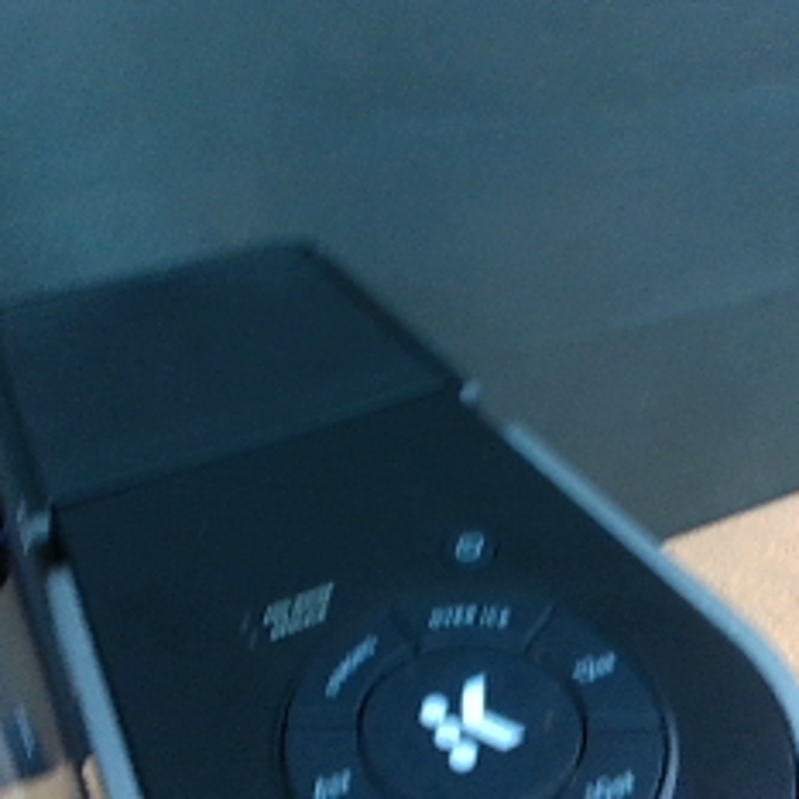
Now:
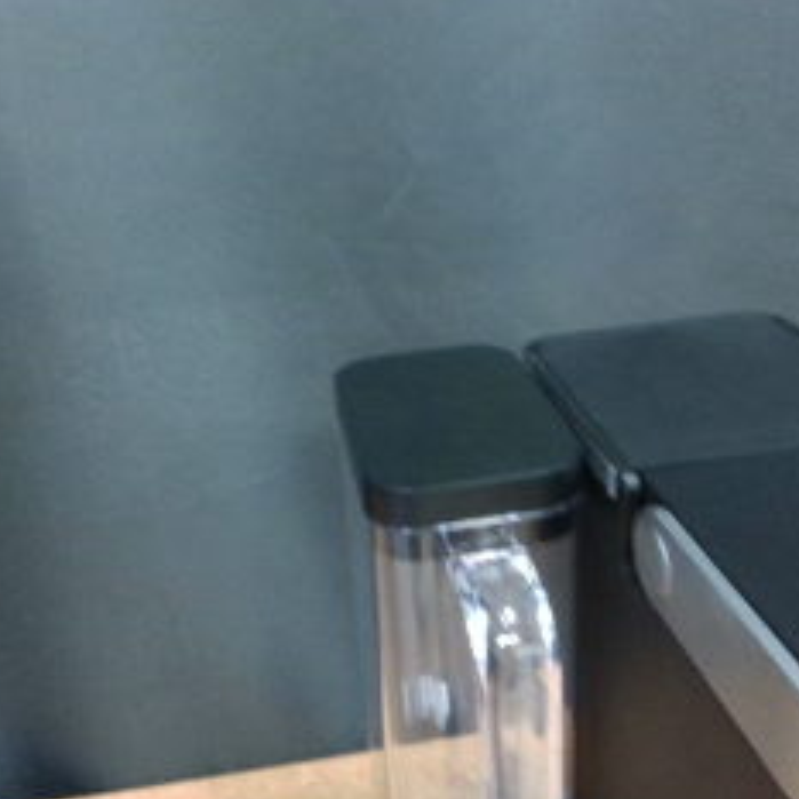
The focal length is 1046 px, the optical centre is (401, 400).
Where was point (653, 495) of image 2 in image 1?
[64, 547]
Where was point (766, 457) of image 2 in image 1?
[230, 462]
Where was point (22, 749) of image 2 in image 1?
out of view
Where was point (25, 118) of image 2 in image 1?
out of view
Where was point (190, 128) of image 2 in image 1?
out of view
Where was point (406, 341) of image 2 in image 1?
out of view
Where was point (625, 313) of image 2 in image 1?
[174, 242]
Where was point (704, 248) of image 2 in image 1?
[254, 155]
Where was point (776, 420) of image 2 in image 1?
[262, 399]
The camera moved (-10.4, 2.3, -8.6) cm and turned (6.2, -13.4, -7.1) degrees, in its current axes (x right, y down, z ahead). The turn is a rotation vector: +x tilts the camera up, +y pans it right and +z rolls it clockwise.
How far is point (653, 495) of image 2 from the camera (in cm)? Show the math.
Same point in image 1: (64, 547)
Lens distortion: small
Without the rotation = (64, 547) rotated by (-6.2, 13.4, 7.1) degrees = (294, 628)
Shift in x = 294 - 653 = -359 px
Pixels from centre = 294 - 401 = -107 px
Depth = (focal length * move right - pixels from centre * move ahead) / shift = (1046 * (-10.4) - (-107) * (-8.6)) / (-359) = (-10878.4 - 920.2) / (-359) = -11798.6 / (-359) = 32.9 cm
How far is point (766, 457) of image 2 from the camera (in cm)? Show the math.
Same point in image 1: (230, 462)
Lens distortion: small
Without the rotation = (230, 462) rotated by (-6.2, 13.4, 7.1) degrees = (462, 569)
Shift in x = 462 - 766 = -304 px
Pixels from centre = 462 - 401 = 61 px
Depth = (focal length * move right - pixels from centre * move ahead) / shift = (1046 * (-10.4) - 61 * (-8.6)) / (-304) = (-10878.4 - (-524.6)) / (-304) = -10353.8 / (-304) = 34.1 cm
